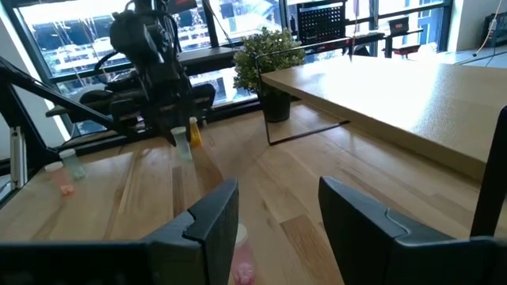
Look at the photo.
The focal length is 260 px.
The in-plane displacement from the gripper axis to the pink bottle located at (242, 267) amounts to 2.8 centimeters to the left and 16.9 centimeters down.
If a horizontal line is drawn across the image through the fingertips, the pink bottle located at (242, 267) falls below it.
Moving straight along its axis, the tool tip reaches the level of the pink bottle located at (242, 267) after 11.6 centimeters.
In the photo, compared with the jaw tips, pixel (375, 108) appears higher.
